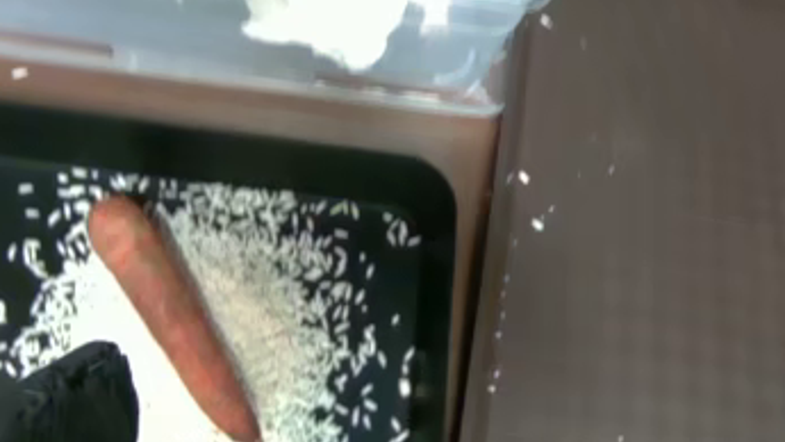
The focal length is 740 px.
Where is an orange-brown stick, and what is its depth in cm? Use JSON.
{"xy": [146, 269], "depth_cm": 30.9}
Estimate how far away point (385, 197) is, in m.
0.370
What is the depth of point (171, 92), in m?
0.389
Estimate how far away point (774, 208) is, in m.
0.423
